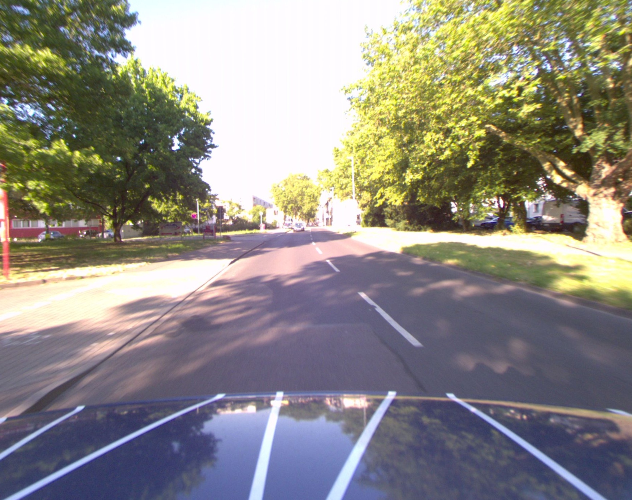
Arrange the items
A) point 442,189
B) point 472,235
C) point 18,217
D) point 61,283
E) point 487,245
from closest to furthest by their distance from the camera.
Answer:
point 61,283, point 18,217, point 487,245, point 472,235, point 442,189

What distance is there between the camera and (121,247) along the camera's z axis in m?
19.1

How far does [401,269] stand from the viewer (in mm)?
10997

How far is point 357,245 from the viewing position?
20.3 meters

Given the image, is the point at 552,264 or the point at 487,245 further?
the point at 487,245

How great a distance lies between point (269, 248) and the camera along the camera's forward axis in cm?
2064

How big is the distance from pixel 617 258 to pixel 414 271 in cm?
685

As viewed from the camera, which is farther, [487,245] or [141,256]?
[487,245]

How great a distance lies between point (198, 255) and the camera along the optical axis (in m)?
15.9

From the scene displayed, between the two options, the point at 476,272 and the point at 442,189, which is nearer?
the point at 476,272

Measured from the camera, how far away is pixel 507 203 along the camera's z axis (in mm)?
30826

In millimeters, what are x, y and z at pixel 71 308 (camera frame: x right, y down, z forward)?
(-5040, 1206, 6407)

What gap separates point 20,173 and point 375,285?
10371 millimetres

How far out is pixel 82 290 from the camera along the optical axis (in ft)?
26.2

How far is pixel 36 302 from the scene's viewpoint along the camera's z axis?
686cm

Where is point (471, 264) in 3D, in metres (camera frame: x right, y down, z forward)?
(4.62, 0.41, 10.75)

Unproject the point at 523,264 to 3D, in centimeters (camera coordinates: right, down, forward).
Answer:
(587, 38, 1033)

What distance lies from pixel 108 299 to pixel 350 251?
11.6 metres

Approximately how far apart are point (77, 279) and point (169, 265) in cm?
359

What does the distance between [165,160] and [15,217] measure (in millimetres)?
8812

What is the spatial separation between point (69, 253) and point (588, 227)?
28943mm

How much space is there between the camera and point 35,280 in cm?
843

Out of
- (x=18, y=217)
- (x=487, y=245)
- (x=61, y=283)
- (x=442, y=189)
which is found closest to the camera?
(x=61, y=283)
